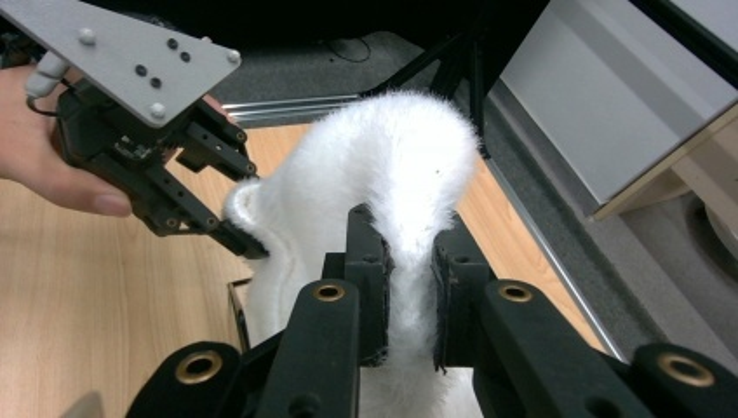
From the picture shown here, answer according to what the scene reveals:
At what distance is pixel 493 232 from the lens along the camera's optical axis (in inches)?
19.66

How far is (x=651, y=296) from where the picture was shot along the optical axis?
1268 millimetres

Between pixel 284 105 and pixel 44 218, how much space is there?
109.5 cm

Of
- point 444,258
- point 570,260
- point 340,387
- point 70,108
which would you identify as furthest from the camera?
point 570,260

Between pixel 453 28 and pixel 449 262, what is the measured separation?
1549mm

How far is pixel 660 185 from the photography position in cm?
133.2

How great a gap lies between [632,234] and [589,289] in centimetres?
37.3

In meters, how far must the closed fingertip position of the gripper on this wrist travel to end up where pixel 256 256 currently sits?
0.153

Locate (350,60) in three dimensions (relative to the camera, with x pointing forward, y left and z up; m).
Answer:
(1.651, 0.077, 0.649)

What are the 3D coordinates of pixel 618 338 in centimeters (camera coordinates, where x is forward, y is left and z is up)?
(115.3, -76.9, -40.0)

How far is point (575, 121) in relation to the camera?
4.579 feet

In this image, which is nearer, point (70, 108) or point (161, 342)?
point (70, 108)

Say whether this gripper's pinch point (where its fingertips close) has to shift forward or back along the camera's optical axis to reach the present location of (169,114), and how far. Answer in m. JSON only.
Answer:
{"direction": "forward", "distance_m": 0.053}

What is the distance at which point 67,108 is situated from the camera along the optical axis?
18.0cm

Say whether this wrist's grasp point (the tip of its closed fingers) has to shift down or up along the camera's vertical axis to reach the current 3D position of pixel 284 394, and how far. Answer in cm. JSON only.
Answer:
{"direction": "down", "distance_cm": 1.7}

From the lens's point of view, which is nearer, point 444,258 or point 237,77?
point 444,258

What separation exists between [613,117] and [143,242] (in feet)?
4.664

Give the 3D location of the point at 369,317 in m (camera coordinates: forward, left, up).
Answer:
(0.082, 0.000, -0.024)

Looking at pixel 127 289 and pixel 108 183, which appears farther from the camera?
pixel 127 289

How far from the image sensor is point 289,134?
51.7cm

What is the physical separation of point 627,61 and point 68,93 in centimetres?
146.5

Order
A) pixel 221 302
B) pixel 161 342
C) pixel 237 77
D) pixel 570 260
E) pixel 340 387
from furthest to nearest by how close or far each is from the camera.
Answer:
pixel 237 77 > pixel 570 260 > pixel 221 302 > pixel 161 342 > pixel 340 387

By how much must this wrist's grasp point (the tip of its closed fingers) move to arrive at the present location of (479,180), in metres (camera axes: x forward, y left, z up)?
(0.437, -0.152, 0.048)

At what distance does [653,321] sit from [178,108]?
1512 mm

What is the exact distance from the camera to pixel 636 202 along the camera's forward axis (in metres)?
1.414

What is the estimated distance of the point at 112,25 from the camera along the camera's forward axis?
0.508 feet

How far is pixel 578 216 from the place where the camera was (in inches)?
55.48
